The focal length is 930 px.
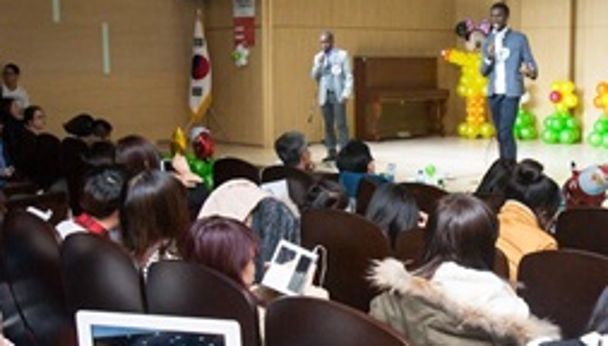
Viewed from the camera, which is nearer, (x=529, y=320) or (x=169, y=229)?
(x=529, y=320)

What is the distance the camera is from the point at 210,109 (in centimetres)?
1387

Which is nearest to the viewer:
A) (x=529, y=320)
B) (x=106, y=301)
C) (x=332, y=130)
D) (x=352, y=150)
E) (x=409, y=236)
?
(x=529, y=320)

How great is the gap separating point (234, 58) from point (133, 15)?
1453 mm

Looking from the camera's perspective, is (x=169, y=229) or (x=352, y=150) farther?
(x=352, y=150)

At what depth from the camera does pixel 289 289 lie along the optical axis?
2.71m

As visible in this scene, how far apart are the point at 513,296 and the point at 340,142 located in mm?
9446

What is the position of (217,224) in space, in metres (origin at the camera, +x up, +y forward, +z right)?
(-0.15, 2.74, -0.25)

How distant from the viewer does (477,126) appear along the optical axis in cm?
1378

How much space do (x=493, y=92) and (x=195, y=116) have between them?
5620 millimetres

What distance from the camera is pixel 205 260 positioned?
8.91ft

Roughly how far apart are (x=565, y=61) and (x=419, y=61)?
7.39 ft

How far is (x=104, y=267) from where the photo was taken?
3060mm

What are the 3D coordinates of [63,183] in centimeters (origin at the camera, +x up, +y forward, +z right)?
(-9, 707, -175)

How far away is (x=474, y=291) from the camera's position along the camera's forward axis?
2458mm

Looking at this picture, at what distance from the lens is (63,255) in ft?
10.6

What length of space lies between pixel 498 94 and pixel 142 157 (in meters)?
4.96

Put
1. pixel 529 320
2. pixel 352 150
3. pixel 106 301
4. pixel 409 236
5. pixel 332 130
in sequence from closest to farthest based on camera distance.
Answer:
pixel 529 320
pixel 106 301
pixel 409 236
pixel 352 150
pixel 332 130

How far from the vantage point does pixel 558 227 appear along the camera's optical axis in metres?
4.07

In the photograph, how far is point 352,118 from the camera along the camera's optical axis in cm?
1345

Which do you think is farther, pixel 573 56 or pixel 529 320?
pixel 573 56

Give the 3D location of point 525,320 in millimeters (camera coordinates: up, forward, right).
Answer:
(-365, 2250, 548)

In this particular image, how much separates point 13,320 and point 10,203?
237 centimetres
